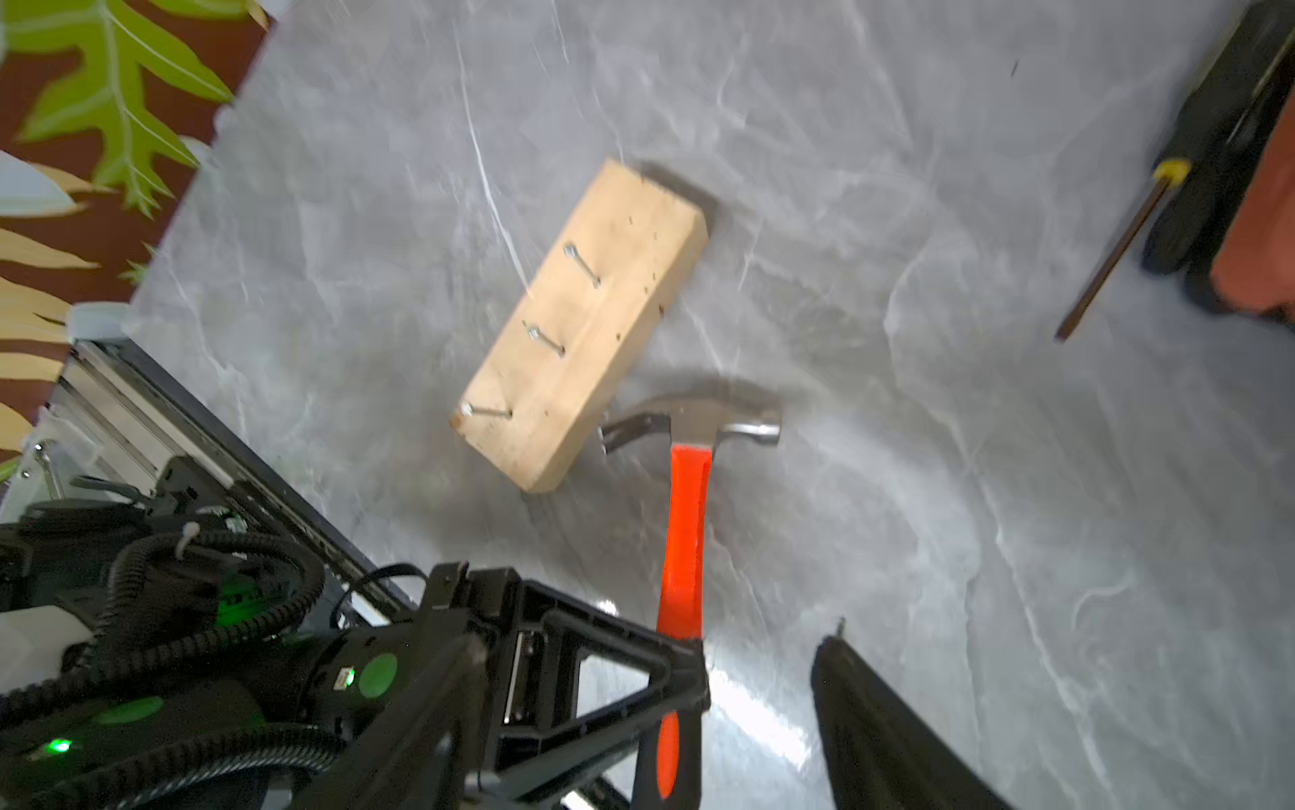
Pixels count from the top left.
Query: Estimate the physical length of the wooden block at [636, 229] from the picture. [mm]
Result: 201 mm
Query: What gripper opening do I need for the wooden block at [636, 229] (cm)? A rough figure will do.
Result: 8 cm
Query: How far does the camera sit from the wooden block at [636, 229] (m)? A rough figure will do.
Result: 0.29 m
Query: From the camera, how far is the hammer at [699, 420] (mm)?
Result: 295 mm
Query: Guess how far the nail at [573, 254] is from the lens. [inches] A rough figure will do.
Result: 11 in
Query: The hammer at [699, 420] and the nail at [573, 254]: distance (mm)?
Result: 128 mm
